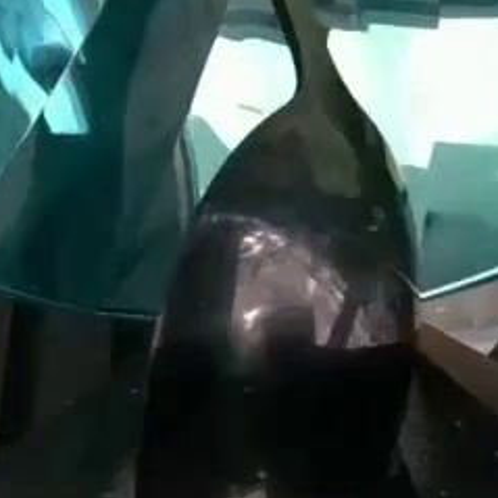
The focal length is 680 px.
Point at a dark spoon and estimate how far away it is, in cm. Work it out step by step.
Pixel: (278, 380)
Opposite edges: (195, 218), (413, 253)
Span in the image = √((413 − 195)² + (253 − 218)²) = 221 px
Physical span ≈ 3.0 cm
Depth = focal length × physical span ÷ span in the image = 680 × 3.0 ÷ 221 = 9.2 cm
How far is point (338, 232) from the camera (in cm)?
9.0
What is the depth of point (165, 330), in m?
0.093
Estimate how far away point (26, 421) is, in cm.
11.3
